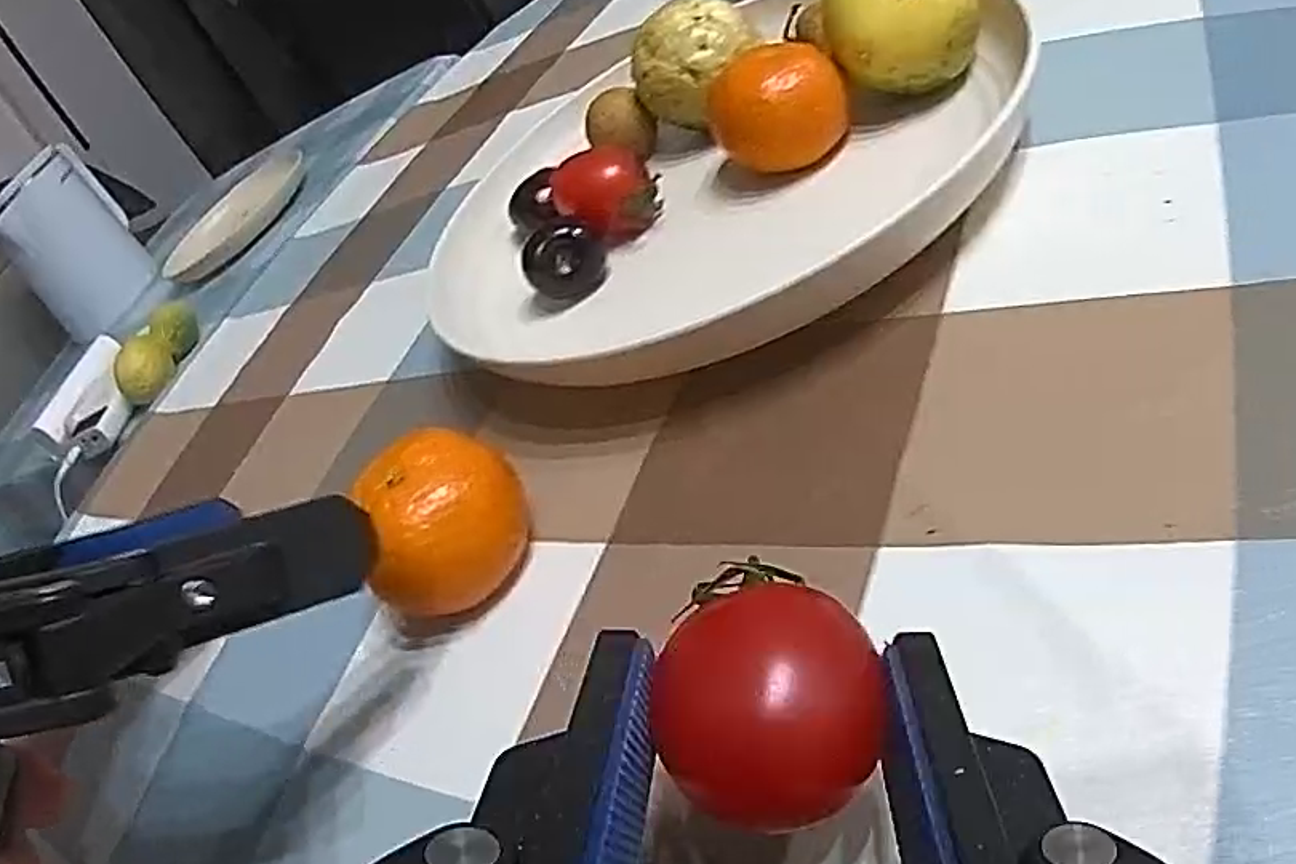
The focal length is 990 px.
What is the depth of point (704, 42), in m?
0.344
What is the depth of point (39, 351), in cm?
126.8
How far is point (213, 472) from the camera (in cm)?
39.5
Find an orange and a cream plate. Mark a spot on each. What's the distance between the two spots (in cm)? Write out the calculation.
Orange: at (445, 501), depth ≈ 23.6 cm
Cream plate: at (258, 197), depth ≈ 106.9 cm
Gap in the image plane ≈ 61.6 cm
Depth gap = 106.9 − 23.6 = 83.3 cm
Distance = √(gap in the image plane² + depth gap²) = √(61.6² + 83.3²) = 103.6 cm
